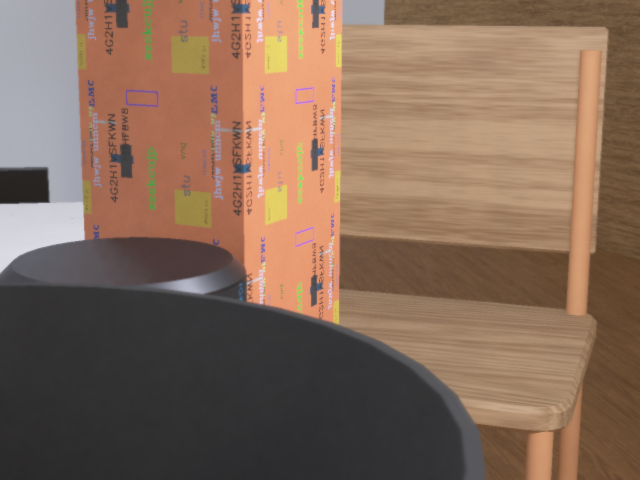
Now find how far pixel column 89, row 291 is from pixel column 496, row 477.
A: 189.3 cm
B: 301.8 cm
C: 767.4 cm
D: 481.2 cm
A
Now determine: pixel column 138, row 265 or pixel column 496, row 477, which is farther from the camera?
A: pixel column 496, row 477
B: pixel column 138, row 265
A
Report the depth value at pixel column 89, row 291.
A: 48.4 cm
B: 27.6 cm
C: 84.9 cm
D: 15.7 cm
B
